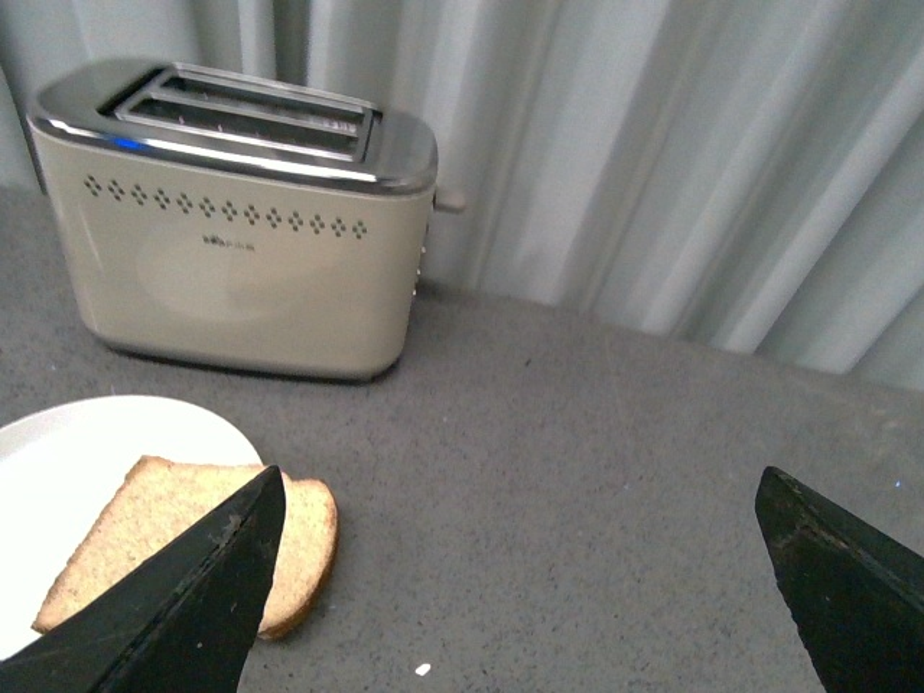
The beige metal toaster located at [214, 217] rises 18.5 cm from the countertop.
